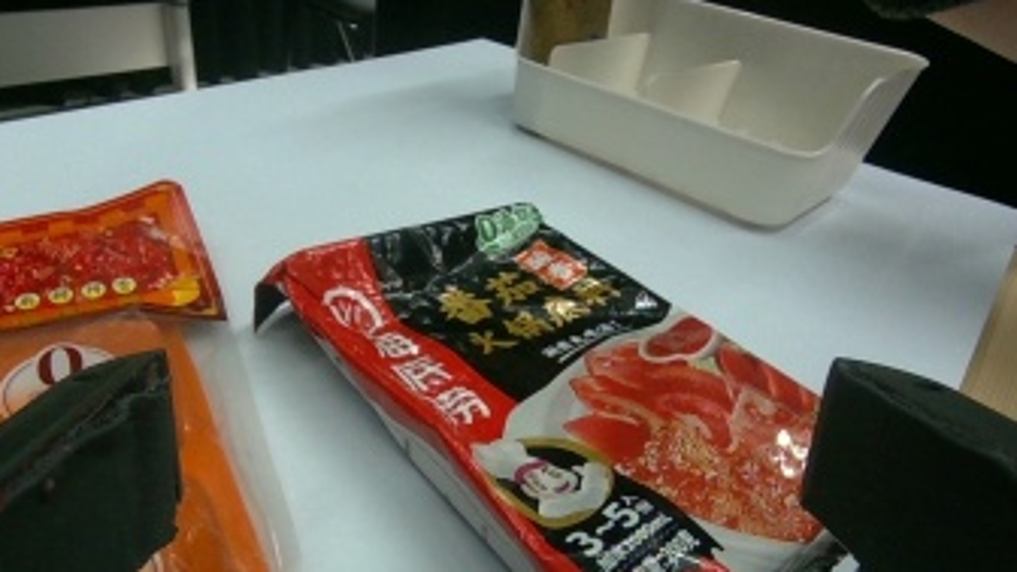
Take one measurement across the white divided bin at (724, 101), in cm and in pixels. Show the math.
Physical size ≈ 23.1 cm
Edges: (519, 61), (871, 148)
Size in the image = sqrt((871 - 519)^2 + (148 - 61)^2) = 363 px
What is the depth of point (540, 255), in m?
0.302
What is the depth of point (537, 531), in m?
0.165
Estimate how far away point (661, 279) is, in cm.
33.9
